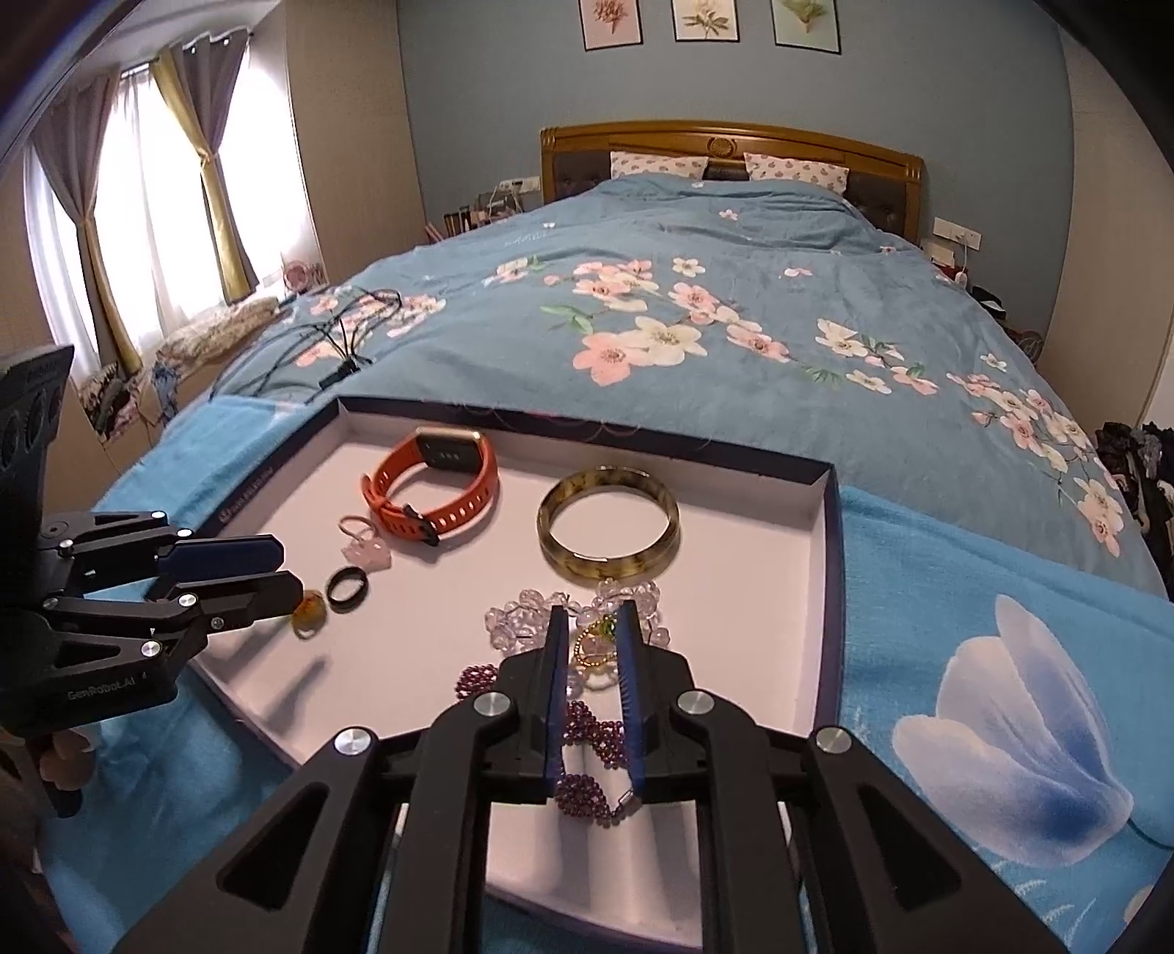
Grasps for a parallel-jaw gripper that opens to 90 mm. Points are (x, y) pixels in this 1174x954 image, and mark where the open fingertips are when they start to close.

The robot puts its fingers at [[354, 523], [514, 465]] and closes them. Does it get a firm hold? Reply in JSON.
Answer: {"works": true}

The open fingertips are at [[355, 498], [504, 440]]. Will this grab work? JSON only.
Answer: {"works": false, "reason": "blocked"}

